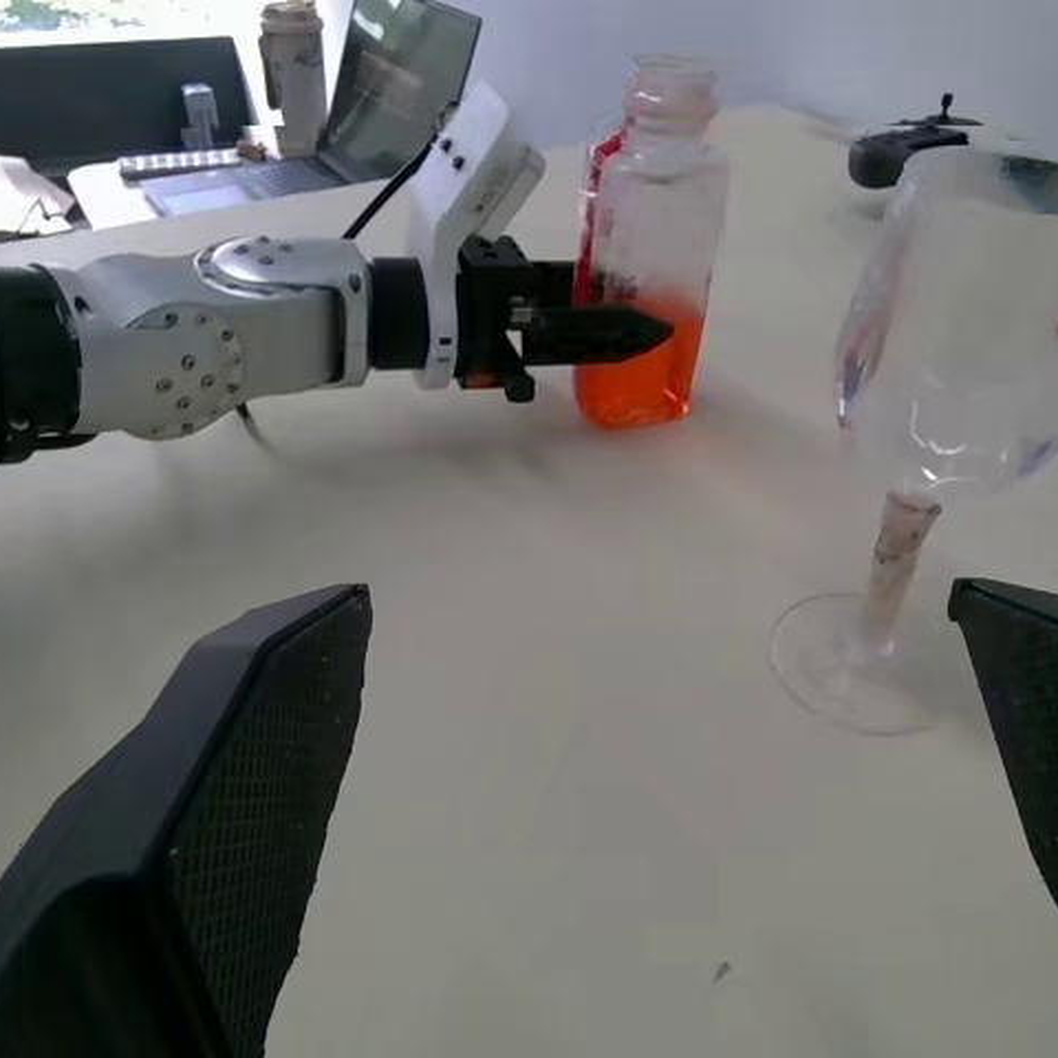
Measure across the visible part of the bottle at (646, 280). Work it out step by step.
True size: about 16.2 cm
Opposite edges: (632, 426), (670, 58)
Apparent size = sqrt((670 - 632)^2 + (426 - 58)^2) = 370 px
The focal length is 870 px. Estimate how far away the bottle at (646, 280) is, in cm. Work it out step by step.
Distance from the camera = focal length * true size / apparent size = 870 * 16.2 / 370 = 38.1 cm
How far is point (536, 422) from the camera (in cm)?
43.7
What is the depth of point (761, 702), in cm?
30.4
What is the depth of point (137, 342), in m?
0.312
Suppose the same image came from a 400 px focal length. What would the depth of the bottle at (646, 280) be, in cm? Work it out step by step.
Distance from the camera = focal length * true size / apparent size = 400 * 16.2 / 370 = 17.5 cm
